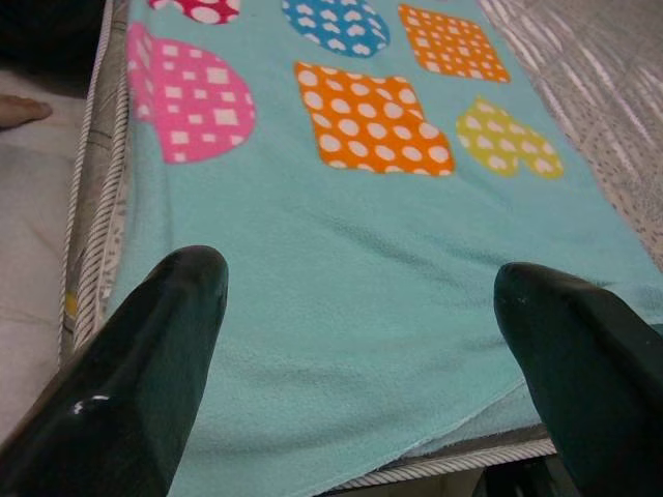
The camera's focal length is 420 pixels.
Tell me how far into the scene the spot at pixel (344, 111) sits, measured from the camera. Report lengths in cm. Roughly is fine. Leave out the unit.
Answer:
41
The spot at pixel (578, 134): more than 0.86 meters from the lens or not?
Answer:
No.
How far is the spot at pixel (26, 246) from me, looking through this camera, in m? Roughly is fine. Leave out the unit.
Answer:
0.69
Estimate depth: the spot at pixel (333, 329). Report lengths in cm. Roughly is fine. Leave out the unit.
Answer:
27
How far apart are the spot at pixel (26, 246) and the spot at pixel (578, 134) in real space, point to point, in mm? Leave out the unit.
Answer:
848
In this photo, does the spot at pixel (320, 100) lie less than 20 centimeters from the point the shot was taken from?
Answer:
No.
